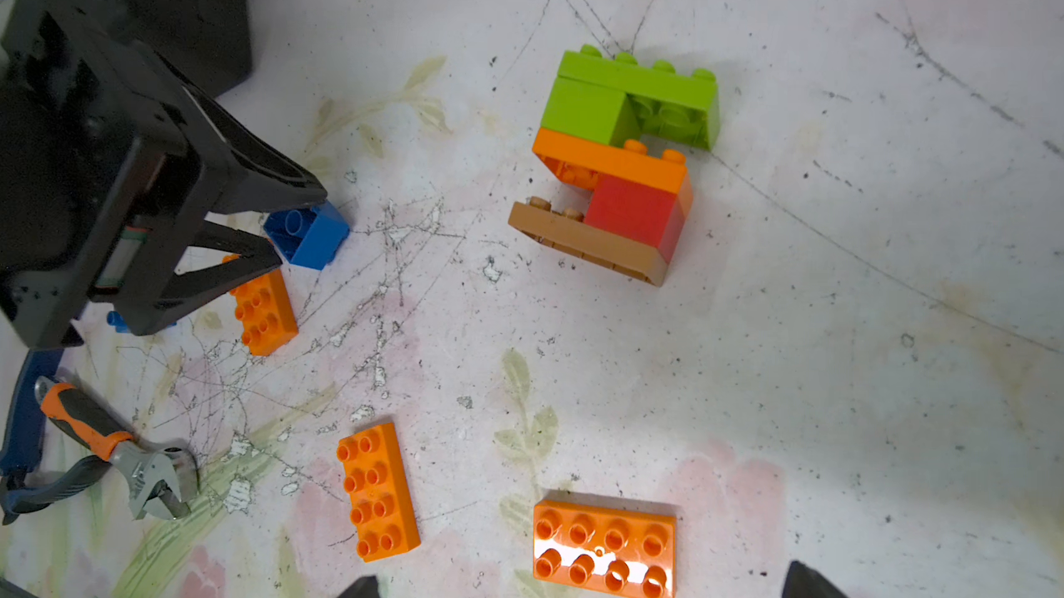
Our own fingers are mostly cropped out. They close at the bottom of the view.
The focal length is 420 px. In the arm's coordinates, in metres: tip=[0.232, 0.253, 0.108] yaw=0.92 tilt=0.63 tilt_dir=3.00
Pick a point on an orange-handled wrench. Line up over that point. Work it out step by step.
Orange-handled wrench: pixel (111, 444)
Going straight down, the gripper lands at: (656, 500)
Error right in the picture ≈ -0.391 m
Error up in the picture ≈ 0.005 m
Picture right, in the arm's axes = (cos(yaw), sin(yaw)) = (cos(0.92), sin(0.92)) = (0.606, 0.796)
Picture up, in the arm's axes = (-sin(yaw), cos(yaw)) = (-0.796, 0.606)
Move = error right × picture right + error up × picture up = -0.391 × (0.606, 0.796) + 0.005 × (-0.796, 0.606) = (-0.241, -0.308) m
Target = tip + move = (0.232, 0.253) + (-0.241, -0.308) = (-0.009, -0.055) m
Distance to move = √((-0.241)² + (-0.308)²) = 0.391 m
Lined up already (within 0.02 m)? 0.391 ≥ 0.02, so no
